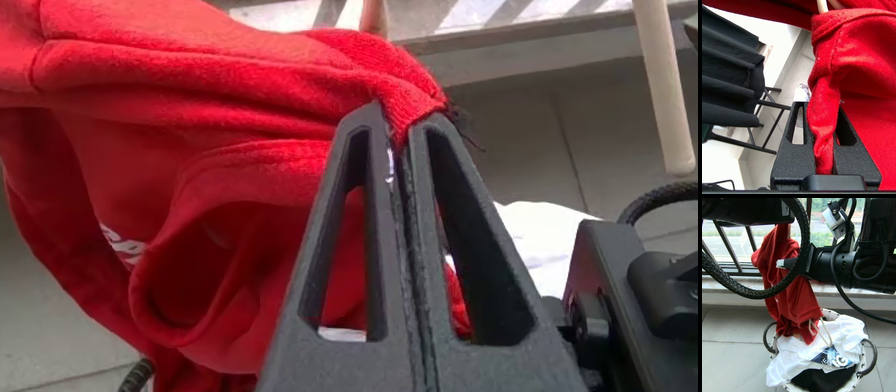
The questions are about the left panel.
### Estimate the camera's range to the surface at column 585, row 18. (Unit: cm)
The camera is 74.9 centimetres from the surface at column 585, row 18.

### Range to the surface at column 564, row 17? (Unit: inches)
It's roughly 29.3 inches from the lens.

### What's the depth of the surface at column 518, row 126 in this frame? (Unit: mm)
Estimated at 1030 millimetres.

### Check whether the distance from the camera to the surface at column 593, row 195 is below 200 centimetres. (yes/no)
Yes

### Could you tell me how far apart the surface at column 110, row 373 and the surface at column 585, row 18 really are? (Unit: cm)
Around 65.5 centimetres.

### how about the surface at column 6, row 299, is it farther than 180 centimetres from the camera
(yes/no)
No

